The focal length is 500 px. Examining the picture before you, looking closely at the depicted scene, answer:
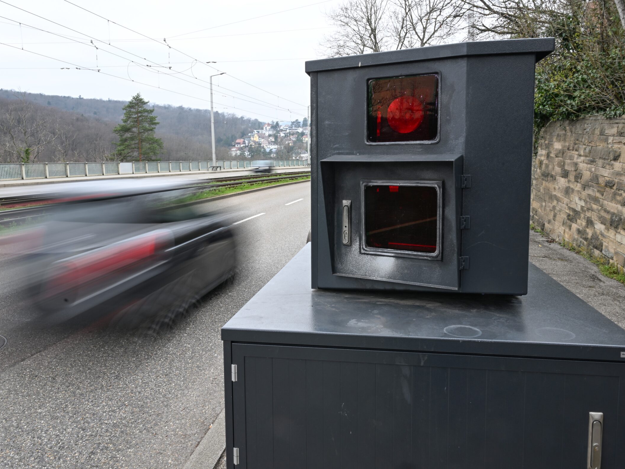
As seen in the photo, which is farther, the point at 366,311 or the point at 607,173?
the point at 607,173

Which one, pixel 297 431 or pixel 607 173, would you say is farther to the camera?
pixel 607 173

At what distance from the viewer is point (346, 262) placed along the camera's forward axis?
2.66 m

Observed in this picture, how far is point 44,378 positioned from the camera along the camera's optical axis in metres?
4.26

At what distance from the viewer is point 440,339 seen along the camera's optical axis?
2149 mm

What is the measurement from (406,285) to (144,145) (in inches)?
2757

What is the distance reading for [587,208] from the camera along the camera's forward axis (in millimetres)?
8850

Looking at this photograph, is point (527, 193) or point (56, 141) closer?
point (527, 193)

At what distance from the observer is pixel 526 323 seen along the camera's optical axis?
2.36m

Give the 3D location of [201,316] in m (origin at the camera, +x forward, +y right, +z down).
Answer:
(6.05, -1.36, 1.00)

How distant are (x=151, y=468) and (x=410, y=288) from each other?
1.97 m

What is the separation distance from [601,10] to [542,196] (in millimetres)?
4017

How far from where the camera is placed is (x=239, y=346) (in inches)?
90.7

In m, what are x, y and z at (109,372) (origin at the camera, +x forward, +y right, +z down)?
(4.41, -1.82, 1.24)

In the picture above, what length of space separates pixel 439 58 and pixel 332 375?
5.07 feet

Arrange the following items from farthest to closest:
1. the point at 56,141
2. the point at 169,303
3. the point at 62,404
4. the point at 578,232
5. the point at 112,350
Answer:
the point at 56,141 > the point at 578,232 > the point at 169,303 > the point at 112,350 > the point at 62,404

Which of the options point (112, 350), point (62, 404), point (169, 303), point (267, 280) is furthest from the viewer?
point (267, 280)

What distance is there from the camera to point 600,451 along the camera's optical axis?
2065 millimetres

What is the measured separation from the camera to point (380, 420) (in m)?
2.21

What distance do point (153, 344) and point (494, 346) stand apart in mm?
3907

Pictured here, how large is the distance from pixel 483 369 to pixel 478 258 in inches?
22.0

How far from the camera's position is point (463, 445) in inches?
84.8

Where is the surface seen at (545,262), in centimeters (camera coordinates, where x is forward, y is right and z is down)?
(843, 385, 46)
